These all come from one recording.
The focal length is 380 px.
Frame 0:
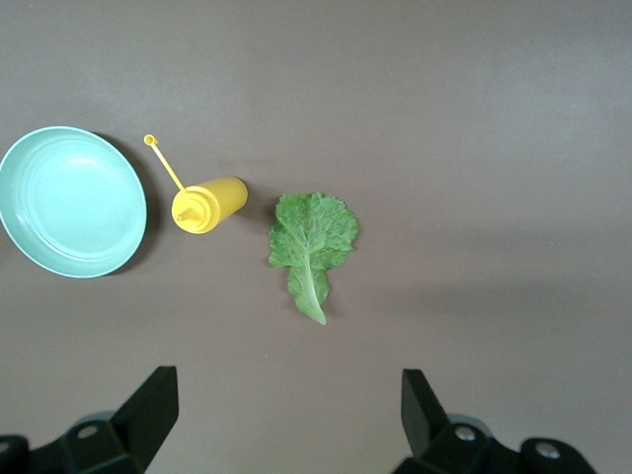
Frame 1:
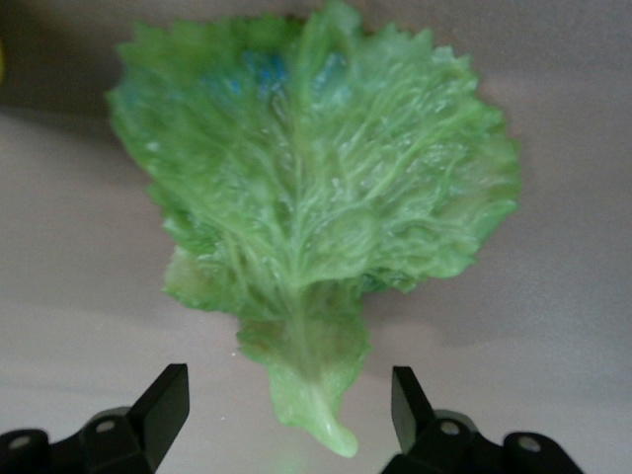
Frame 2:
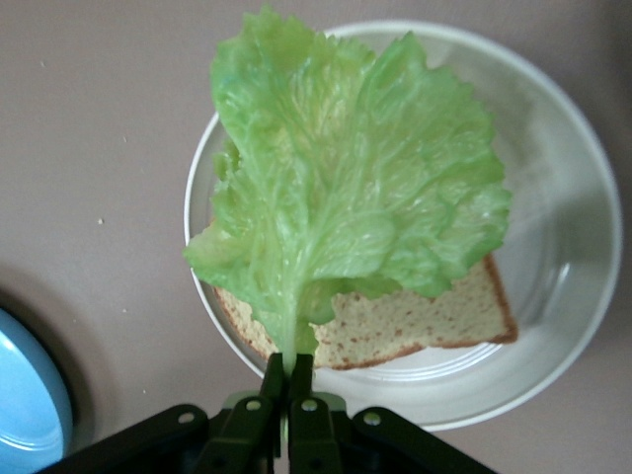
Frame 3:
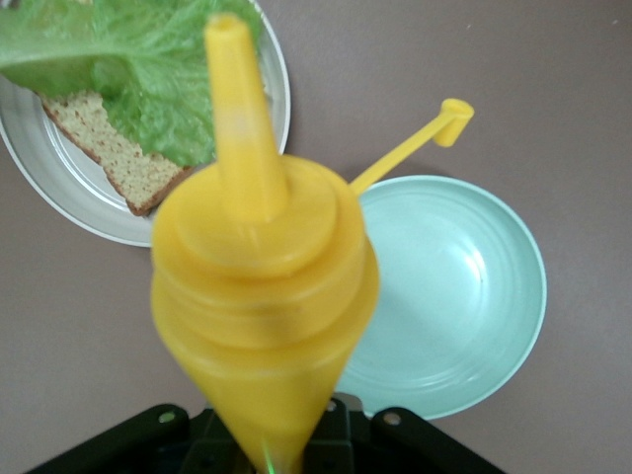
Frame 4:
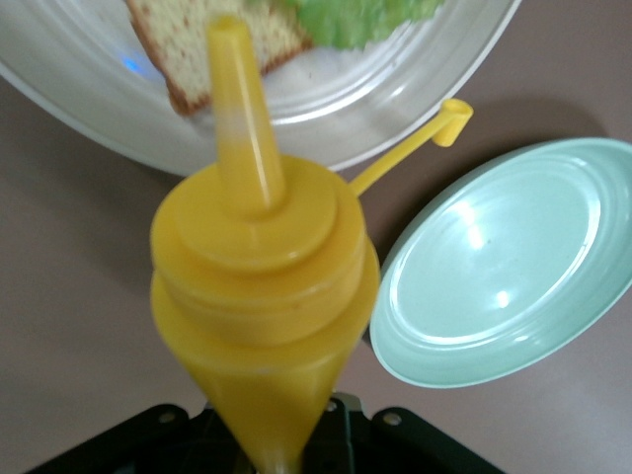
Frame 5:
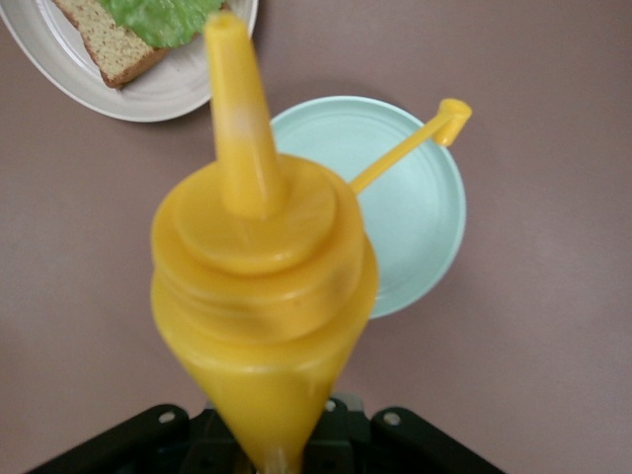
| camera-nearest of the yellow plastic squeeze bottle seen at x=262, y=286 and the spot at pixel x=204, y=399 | the yellow plastic squeeze bottle seen at x=262, y=286 |
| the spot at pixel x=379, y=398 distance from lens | 0.429m |
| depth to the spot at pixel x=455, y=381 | 0.410m |
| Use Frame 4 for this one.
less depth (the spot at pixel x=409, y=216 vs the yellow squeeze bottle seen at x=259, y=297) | the yellow squeeze bottle seen at x=259, y=297 |
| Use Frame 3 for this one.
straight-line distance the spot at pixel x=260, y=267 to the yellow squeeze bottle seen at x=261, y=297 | 0.006m |
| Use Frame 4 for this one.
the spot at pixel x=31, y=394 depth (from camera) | 0.231m |
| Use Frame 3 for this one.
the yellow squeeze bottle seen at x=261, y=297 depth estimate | 0.073m |
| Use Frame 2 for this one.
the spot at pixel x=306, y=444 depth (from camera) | 0.093m |
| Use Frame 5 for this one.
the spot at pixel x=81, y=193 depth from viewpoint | 0.360m |
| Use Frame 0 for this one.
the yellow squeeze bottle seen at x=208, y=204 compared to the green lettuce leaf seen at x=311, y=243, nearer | the yellow squeeze bottle |
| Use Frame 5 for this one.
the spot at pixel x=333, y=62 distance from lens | 0.296m |
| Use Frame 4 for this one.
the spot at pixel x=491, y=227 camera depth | 0.237m |
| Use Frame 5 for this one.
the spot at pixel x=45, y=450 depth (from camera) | 0.518m |
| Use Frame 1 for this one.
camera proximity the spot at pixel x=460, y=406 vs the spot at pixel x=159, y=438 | the spot at pixel x=159, y=438 |
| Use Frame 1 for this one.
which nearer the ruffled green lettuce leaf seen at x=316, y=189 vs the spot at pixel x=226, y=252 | the ruffled green lettuce leaf seen at x=316, y=189 |
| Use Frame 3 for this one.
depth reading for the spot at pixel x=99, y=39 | 0.221m |
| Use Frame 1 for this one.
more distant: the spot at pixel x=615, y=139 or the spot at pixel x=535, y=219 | the spot at pixel x=535, y=219 |
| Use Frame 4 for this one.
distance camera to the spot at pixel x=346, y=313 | 0.080m |
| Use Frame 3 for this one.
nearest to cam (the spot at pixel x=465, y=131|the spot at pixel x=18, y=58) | the spot at pixel x=18, y=58 |
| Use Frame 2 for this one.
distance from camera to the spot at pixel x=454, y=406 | 0.196m |
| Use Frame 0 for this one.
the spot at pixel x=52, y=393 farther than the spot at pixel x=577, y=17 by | 0.139m |
